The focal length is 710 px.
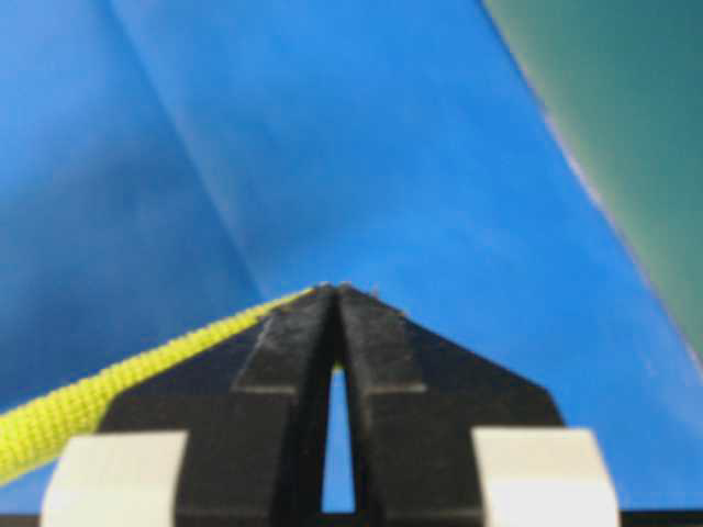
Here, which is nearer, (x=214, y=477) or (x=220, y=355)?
(x=214, y=477)

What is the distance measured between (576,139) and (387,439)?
325mm

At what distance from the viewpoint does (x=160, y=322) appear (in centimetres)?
31.9

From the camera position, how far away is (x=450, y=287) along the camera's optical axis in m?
0.341

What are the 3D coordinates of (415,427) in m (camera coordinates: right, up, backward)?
(0.008, -0.017, -0.079)

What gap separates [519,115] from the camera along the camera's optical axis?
36.9 cm

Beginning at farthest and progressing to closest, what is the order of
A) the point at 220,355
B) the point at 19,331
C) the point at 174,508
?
1. the point at 19,331
2. the point at 220,355
3. the point at 174,508

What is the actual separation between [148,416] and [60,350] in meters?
0.252

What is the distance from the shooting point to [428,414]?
8.1 cm

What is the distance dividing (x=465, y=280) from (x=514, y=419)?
26.6 centimetres

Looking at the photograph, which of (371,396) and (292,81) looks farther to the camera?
(292,81)

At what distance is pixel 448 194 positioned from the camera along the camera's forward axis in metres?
0.353

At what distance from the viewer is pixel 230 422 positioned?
0.264 ft

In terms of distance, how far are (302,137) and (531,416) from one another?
286 mm

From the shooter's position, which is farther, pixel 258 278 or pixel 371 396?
pixel 258 278

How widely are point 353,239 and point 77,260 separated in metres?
0.126

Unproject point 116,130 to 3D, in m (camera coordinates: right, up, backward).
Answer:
(-0.109, 0.068, -0.339)

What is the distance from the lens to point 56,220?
0.324 meters

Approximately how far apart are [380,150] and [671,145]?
156mm

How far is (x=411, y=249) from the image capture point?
1.126 feet

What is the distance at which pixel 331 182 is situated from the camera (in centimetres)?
34.7

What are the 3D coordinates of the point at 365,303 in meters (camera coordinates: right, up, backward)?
(0.003, -0.006, -0.136)

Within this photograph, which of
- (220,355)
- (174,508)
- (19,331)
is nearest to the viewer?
(174,508)
